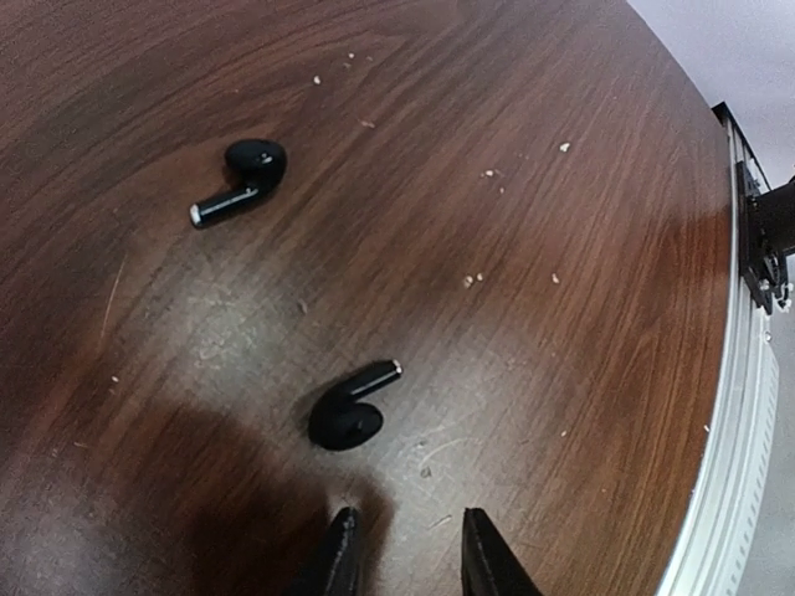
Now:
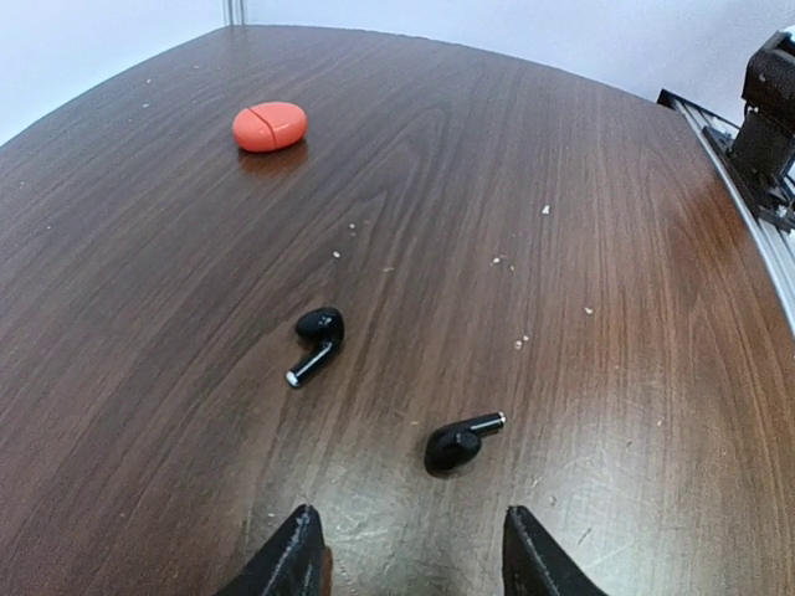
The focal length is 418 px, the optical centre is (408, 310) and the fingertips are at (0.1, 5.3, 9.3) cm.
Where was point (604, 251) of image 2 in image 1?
[599, 223]
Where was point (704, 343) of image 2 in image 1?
[641, 370]
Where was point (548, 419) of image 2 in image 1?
[461, 380]
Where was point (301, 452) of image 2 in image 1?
[171, 312]
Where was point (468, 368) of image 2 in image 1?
[404, 283]
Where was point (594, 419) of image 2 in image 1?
[506, 400]
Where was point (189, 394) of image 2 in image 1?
[71, 191]
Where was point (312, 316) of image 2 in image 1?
[252, 145]
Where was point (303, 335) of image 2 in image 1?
[231, 165]
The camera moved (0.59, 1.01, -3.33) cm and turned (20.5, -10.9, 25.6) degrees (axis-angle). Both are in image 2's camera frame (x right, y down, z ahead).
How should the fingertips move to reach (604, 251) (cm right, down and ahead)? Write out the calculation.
Match in image 1: (599, 223)
Lens distortion: too large to triangulate
Estimated depth ~ 21.1 cm
Right of the camera ~ 10.8 cm
Down from the camera ~ -3.3 cm
From the fingertips = (right, down, depth) - fingertips = (10.8, -3.3, 21.1) - (0.1, 5.3, 9.3) = (10.7, -8.6, 11.8) cm
Between the fingers? no
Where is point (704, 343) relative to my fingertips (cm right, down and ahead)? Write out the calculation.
Match in image 1: (641, 370)
Lens distortion: too large to triangulate
Estimated depth ~ 17.4 cm
Right of the camera ~ 14.9 cm
Down from the camera ~ 1.6 cm
From the fingertips = (right, down, depth) - fingertips = (14.9, 1.6, 17.4) - (0.1, 5.3, 9.3) = (14.8, -3.7, 8.1) cm
Between the fingers? no
